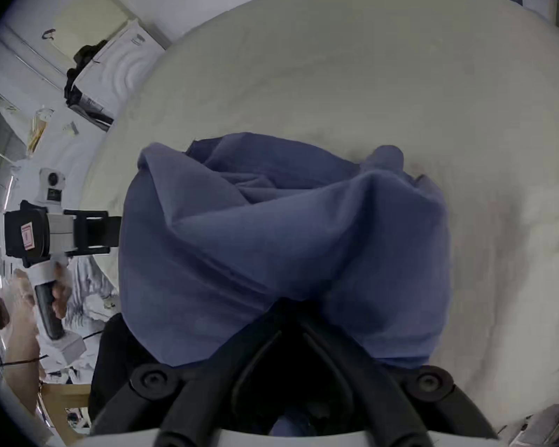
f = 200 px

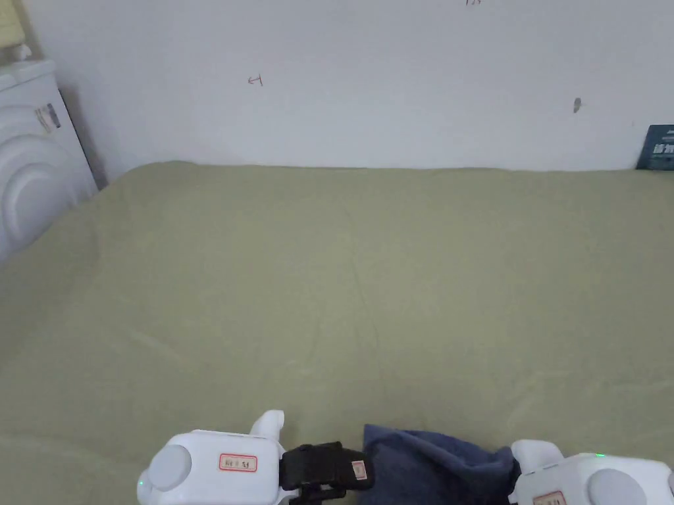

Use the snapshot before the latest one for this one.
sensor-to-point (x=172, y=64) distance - 427 mm
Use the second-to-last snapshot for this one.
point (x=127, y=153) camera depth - 316 mm
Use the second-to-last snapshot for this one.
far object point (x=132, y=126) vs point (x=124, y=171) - point (x=132, y=126)
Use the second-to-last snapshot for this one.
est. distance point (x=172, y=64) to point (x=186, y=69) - 238 mm
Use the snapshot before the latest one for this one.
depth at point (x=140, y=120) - 340 mm
